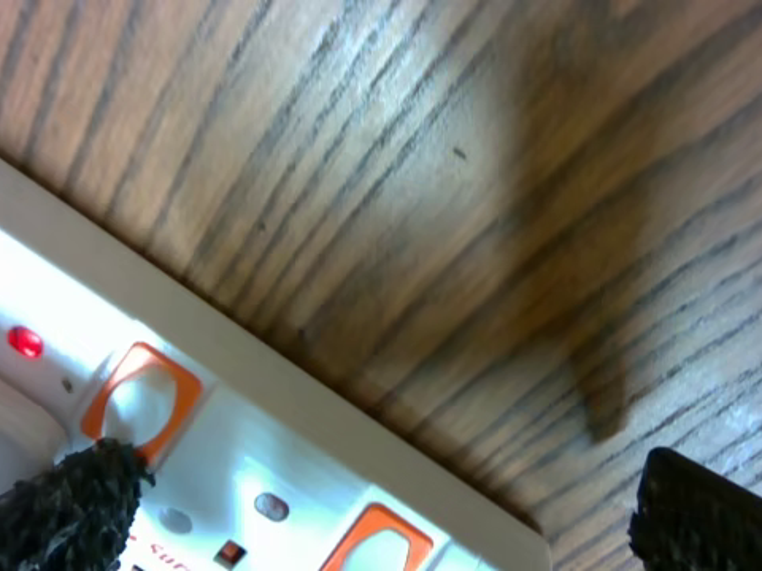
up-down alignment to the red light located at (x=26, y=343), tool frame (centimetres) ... up: 2
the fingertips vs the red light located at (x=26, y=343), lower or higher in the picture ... lower
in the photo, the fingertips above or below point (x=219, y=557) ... above
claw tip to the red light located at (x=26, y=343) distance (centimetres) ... 7
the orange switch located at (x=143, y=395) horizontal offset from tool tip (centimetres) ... left: 5
